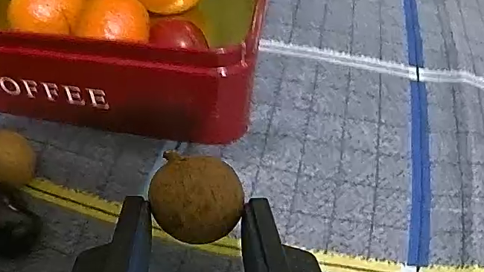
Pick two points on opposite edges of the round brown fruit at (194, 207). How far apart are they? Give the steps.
Real span ≈ 2.4 cm
Endpoints: (190, 244), (200, 154)
Apparent span = sqrt((200 - 190)^2 + (244 - 154)^2) = 91 px
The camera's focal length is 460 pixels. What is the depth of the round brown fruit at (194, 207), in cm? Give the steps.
Depth = focal length * real span / apparent span = 460 * 2.4 / 91 = 12.1 cm
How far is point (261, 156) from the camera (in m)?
0.183
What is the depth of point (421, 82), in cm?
21.0
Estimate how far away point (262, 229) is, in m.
0.098
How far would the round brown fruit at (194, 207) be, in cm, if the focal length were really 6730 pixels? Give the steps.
Depth = focal length * real span / apparent span = 6730 * 2.4 / 91 = 177.5 cm
